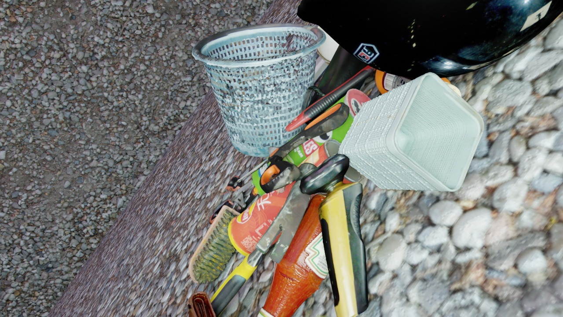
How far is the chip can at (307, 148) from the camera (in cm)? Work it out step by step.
Opposite edges: (255, 190), (367, 95)
Physical size across the line of sight ≈ 22.8 cm
Size in pixels = √((367 - 255)² + (190 - 95)²) = 147 px
Focal length ≈ 400 px
Depth = focal length · physical size / size in pixels = 400 · 22.8 / 147 = 62.0 cm
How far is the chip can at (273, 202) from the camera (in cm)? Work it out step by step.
Opposite edges: (233, 246), (355, 170)
Physical size across the line of sight ≈ 20.5 cm
Size in pixels = √((355 - 233)² + (246 - 170)²) = 144 px
Depth = focal length · physical size / size in pixels = 400 · 20.5 / 144 = 56.9 cm
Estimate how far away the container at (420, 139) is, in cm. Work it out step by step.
Opposite edges: (344, 136), (482, 135)
Physical size across the line of sight ≈ 14.6 cm
Size in pixels = √((482 - 344)² + (136 - 135)²) = 138 px
Depth = focal length · physical size / size in pixels = 400 · 14.6 / 138 = 42.3 cm
